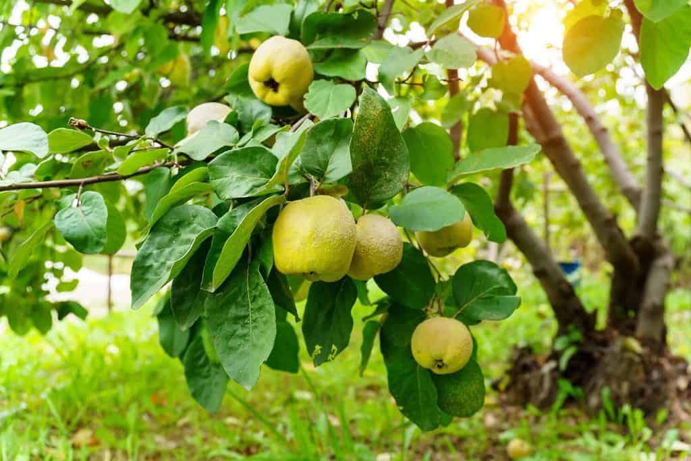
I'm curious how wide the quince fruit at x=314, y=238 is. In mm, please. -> 76 mm
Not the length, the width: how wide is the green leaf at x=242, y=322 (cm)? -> 5.8 cm
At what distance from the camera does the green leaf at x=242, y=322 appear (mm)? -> 716 mm
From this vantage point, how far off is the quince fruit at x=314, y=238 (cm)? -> 69.8 cm
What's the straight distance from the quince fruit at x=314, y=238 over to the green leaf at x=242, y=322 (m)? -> 0.100 m
